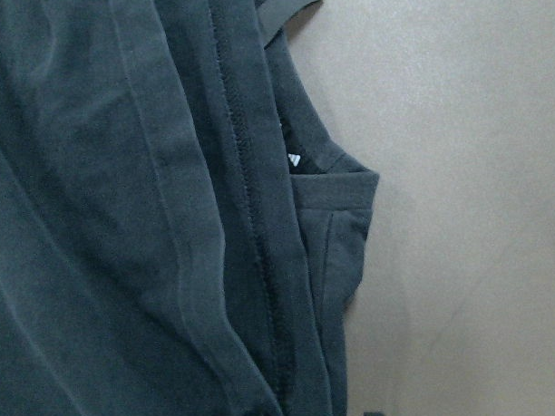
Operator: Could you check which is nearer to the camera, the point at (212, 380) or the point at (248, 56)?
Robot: point at (212, 380)
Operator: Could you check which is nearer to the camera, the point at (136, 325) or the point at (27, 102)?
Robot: point at (136, 325)
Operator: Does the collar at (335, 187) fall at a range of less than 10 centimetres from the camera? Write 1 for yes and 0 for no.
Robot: 0
